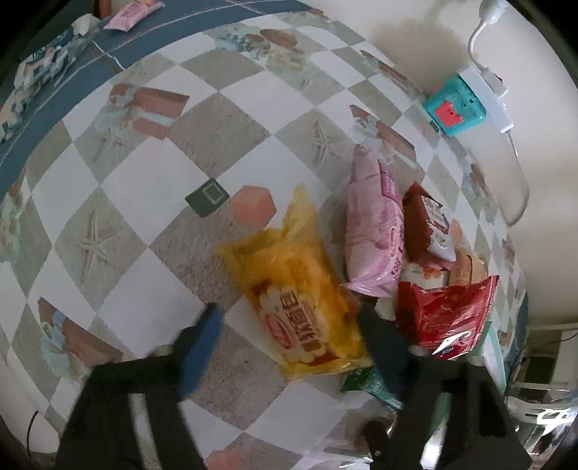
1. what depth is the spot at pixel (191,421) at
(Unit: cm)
approximately 10.9 cm
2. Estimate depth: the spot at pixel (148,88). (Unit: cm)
approximately 12.9 cm
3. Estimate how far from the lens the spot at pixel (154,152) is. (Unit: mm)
approximately 128 mm
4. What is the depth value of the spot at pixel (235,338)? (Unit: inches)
approximately 5.1 in
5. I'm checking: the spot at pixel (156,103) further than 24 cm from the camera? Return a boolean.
false
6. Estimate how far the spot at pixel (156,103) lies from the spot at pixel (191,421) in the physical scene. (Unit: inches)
approximately 9.7 in
